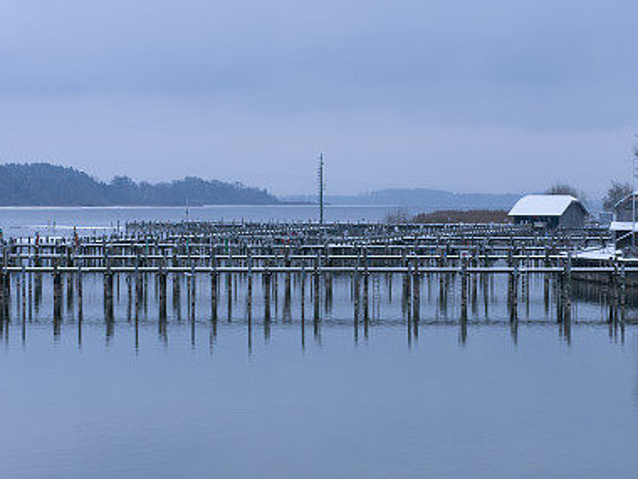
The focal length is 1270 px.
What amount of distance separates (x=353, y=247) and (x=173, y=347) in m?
30.6

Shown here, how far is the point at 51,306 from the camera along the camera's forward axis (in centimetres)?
6649

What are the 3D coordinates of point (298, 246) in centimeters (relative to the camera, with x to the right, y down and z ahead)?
(-128, 42, 7904)

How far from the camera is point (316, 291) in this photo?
54.5 meters

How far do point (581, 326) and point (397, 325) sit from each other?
7.87m

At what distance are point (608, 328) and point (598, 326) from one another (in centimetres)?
74

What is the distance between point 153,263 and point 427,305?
17.8m

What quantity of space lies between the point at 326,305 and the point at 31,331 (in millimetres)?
15456

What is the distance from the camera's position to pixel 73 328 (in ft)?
179

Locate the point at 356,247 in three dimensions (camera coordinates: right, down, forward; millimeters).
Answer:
(2206, 490, 74163)

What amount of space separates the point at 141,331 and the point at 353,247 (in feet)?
86.0

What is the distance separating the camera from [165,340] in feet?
163

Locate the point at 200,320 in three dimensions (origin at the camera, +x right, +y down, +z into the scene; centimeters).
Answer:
(-528, 362, 5769)

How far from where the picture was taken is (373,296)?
70.0 metres

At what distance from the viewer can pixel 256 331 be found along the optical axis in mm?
52410

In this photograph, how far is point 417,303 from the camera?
56026 millimetres

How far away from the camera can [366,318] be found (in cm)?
5293

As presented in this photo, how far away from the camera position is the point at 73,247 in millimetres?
78728
